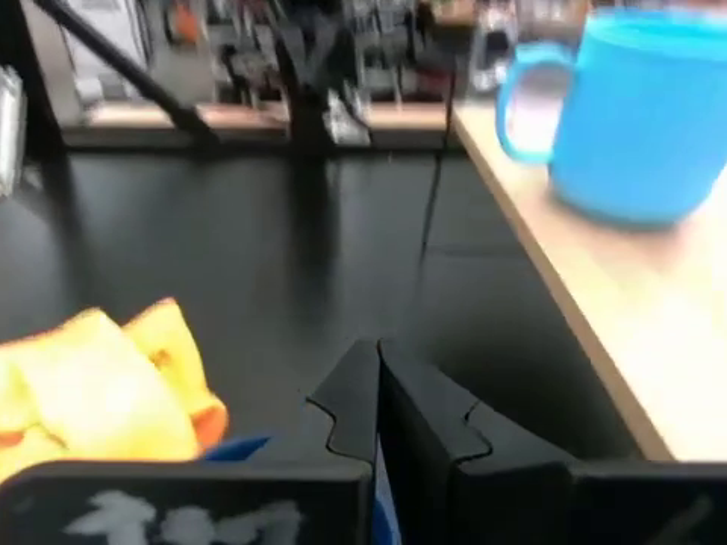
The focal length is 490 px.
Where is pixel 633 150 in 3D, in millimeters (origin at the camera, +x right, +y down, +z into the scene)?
(131, -59, 248)

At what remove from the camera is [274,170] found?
0.654 meters

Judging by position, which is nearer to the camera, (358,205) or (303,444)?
(303,444)

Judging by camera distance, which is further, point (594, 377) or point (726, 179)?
point (594, 377)

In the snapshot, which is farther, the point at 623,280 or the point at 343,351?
the point at 343,351

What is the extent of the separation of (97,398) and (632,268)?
304mm

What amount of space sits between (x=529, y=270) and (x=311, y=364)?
0.822 ft

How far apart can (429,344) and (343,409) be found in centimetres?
34.4

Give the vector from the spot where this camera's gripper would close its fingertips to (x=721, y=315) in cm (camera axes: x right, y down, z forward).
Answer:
(16.0, 0.1, 12.5)

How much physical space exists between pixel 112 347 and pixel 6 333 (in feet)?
0.454

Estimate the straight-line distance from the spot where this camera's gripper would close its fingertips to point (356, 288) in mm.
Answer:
353

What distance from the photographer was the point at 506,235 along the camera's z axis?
0.555 metres

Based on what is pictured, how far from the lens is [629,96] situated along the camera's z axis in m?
0.239

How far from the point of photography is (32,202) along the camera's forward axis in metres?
0.554

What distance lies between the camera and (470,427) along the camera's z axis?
0.220ft

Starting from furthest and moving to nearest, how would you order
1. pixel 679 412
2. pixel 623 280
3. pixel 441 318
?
1. pixel 441 318
2. pixel 623 280
3. pixel 679 412

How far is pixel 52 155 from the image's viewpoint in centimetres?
66.1

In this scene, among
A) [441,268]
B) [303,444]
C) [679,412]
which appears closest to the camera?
[303,444]

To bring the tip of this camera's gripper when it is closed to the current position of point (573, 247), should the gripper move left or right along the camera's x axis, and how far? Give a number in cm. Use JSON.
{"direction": "right", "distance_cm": 10.6}

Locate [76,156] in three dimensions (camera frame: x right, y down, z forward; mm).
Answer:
(-404, -163, 660)

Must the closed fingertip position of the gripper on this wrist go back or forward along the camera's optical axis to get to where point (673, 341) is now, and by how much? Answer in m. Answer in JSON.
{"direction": "forward", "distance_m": 0.107}

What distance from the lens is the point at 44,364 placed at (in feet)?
1.027

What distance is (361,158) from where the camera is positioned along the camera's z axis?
700 mm

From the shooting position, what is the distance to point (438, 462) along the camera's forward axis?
6.4 centimetres

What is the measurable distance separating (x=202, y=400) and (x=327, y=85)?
311 millimetres

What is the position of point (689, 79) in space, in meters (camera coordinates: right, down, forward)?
(0.144, -0.086, 0.227)

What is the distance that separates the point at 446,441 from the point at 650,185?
0.792ft
